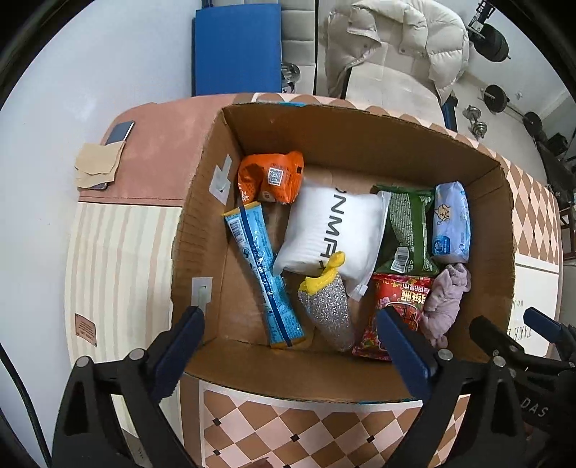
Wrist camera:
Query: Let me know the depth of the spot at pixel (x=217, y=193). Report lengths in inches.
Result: 8.6
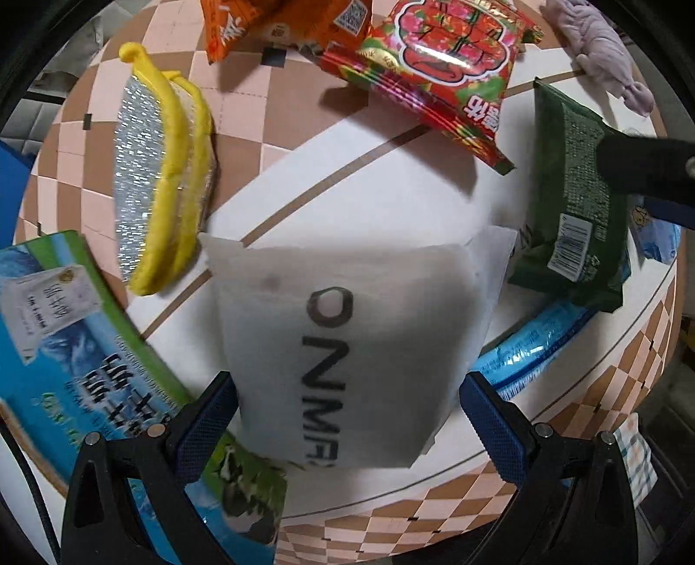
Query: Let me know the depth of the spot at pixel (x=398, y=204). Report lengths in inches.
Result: 3.6
